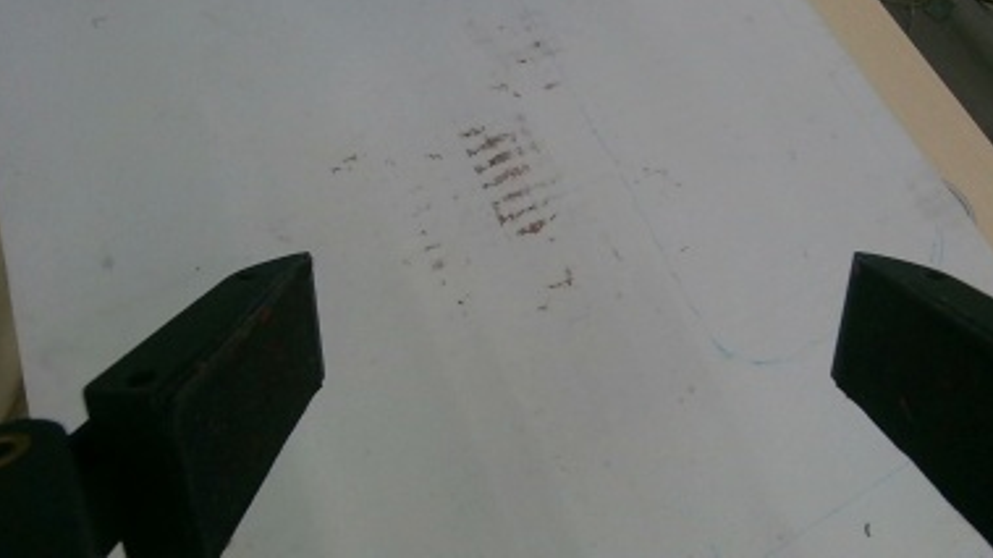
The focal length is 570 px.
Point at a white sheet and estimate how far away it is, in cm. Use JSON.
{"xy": [517, 362], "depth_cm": 27.9}
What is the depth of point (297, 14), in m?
0.338
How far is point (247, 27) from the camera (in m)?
0.328
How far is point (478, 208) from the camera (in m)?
0.307
